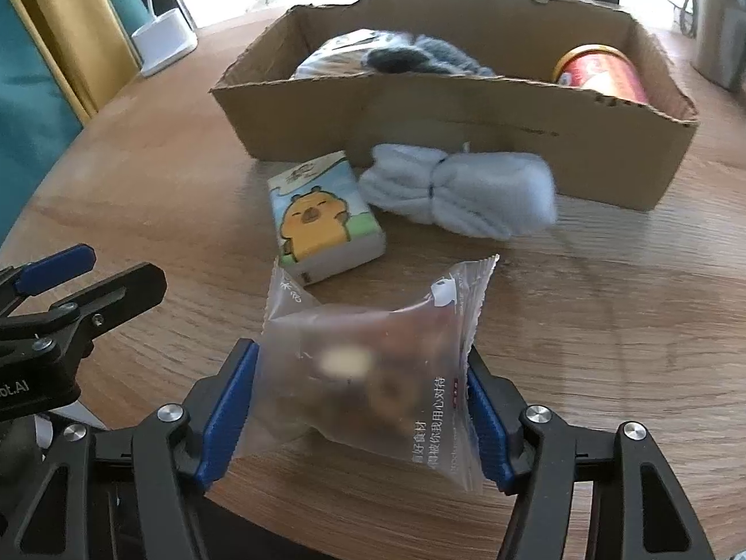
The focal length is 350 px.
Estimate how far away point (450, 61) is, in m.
0.17
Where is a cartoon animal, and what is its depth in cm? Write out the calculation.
Position in the image: (315, 217)
Endpoints: (280, 234), (347, 206)
Size in pixels = sqrt((347 - 280)**2 + (234 - 206)**2) = 73 px
True size ~ 3.4 cm
Distance from the camera = focal length * true size / size in pixels = 350 * 3.4 / 73 = 16.3 cm
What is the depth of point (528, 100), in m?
0.12
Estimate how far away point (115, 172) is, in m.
0.30
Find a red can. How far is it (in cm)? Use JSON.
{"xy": [602, 69], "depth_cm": 12.6}
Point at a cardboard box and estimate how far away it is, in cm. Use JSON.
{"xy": [608, 150], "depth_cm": 12.6}
